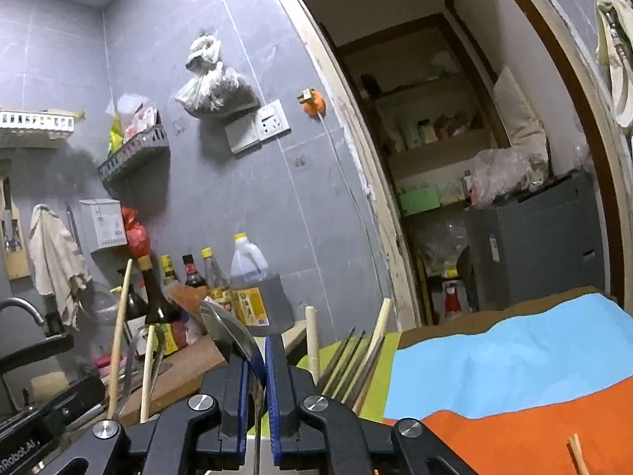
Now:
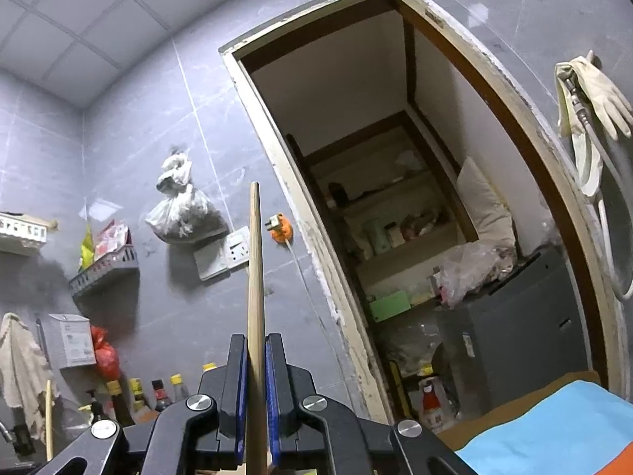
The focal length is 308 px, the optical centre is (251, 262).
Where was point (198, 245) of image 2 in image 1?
[229, 119]
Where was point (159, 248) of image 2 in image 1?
[189, 125]
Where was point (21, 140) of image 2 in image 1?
[40, 44]
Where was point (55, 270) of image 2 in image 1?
[83, 159]
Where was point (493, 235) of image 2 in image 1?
[526, 147]
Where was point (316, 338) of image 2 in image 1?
[346, 211]
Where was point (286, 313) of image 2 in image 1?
[316, 184]
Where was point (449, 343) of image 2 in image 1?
[475, 247]
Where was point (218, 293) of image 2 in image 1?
[249, 164]
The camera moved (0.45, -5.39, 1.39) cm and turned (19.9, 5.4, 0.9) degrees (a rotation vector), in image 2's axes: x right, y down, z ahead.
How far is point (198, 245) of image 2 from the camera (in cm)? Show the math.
Match in image 1: (229, 119)
Lens distortion: too large to triangulate
Estimated depth ≈ 82.4 cm
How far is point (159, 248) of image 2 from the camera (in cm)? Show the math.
Match in image 1: (189, 125)
Lens distortion: too large to triangulate
Estimated depth ≈ 89.3 cm
